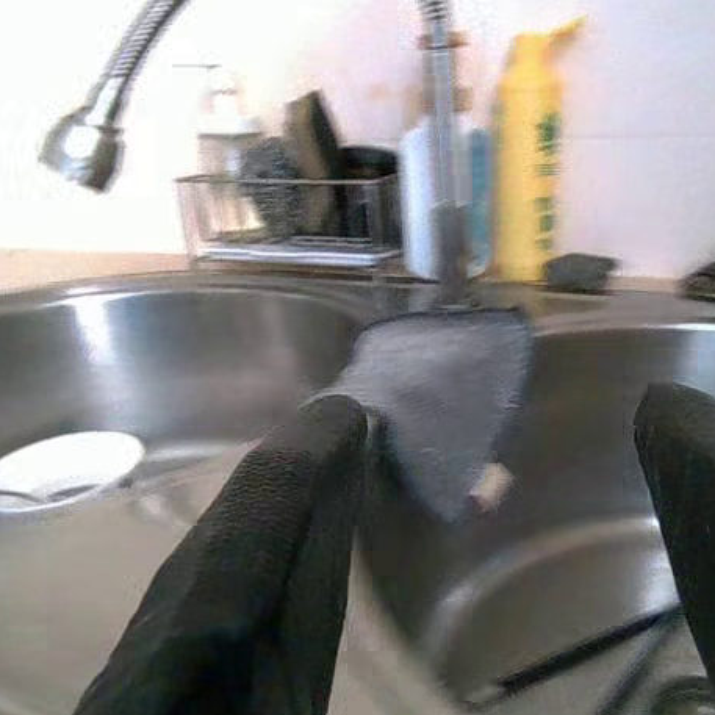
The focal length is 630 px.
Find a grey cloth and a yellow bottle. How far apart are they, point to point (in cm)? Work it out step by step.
Grey cloth: at (438, 384), depth ≈ 36.6 cm
Yellow bottle: at (528, 149), depth ≈ 48.4 cm
Offset across the image ≈ 18.9 cm
Depth offset = 48.4 - 36.6 = 11.8 cm
Distance = sqrt(offset across the image^2 + depth offset^2) = sqrt(18.9^2 + 11.8^2) = 22.3 cm
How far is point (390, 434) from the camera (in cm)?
31.9
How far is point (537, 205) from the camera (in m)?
0.499
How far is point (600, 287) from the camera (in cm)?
50.0
